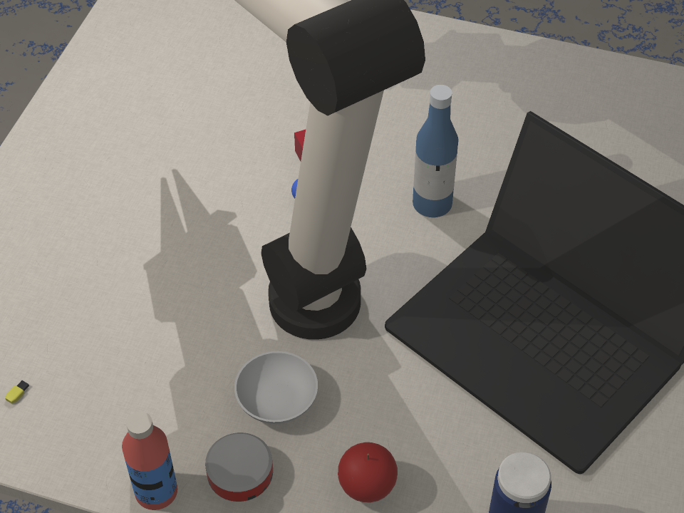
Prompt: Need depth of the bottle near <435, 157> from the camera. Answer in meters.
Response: 1.81 m

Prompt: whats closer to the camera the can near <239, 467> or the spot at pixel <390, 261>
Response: the can near <239, 467>

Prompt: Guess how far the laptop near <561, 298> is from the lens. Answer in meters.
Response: 1.81 m

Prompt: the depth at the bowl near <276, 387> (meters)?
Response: 1.73 m

